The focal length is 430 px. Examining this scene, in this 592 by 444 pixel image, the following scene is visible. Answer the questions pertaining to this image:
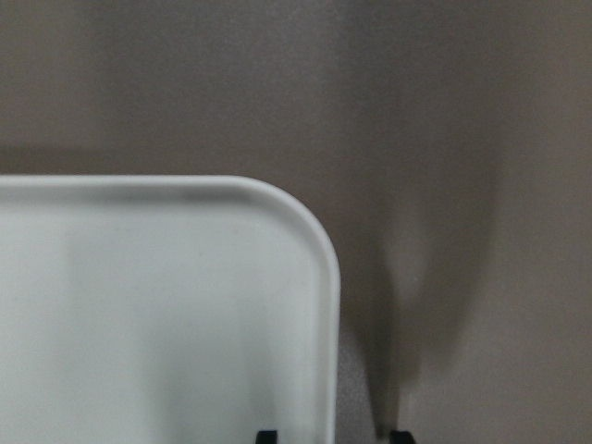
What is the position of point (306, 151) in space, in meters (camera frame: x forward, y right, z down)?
(0.139, 0.003, -0.023)

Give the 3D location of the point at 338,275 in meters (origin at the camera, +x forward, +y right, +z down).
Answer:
(0.145, 0.014, 0.019)

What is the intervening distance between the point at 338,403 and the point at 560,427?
0.087 meters

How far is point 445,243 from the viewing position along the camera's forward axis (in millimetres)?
147

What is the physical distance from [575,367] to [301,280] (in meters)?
0.109

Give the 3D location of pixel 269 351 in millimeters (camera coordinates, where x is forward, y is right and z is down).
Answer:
(148, -10, 46)

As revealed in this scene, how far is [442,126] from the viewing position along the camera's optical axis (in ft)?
0.455

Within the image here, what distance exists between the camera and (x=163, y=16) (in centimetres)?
12.9

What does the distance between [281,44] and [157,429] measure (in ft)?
0.450

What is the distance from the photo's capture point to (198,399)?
0.150m

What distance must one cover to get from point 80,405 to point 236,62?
128 mm

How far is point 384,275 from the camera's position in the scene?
14.9 cm

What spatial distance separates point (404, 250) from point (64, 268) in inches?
4.47

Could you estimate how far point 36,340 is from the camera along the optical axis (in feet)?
0.473

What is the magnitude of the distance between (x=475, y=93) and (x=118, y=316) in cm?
13.8

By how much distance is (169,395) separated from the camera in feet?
0.489

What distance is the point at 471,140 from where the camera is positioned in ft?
0.459

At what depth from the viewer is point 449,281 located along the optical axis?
150 mm
